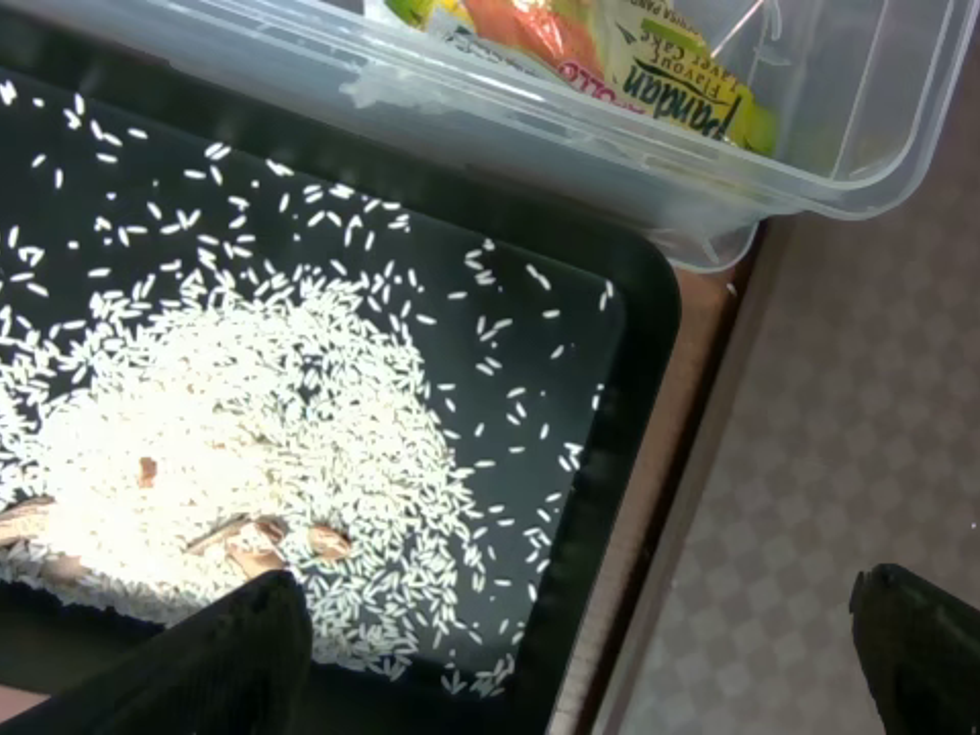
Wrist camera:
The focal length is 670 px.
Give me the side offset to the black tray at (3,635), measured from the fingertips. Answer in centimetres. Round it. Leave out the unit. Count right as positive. -19
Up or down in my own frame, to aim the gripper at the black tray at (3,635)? down
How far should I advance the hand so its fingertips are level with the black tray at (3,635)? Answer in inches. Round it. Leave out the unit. 3
